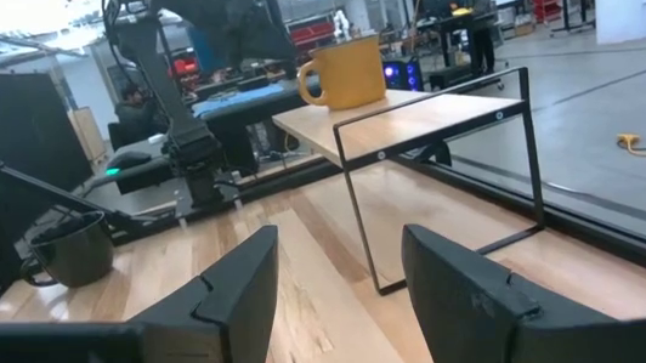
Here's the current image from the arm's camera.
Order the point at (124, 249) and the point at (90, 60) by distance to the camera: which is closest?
The point at (124, 249)
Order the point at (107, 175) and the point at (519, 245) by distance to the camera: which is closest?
The point at (519, 245)
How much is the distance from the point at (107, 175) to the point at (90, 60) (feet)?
About 12.3 ft
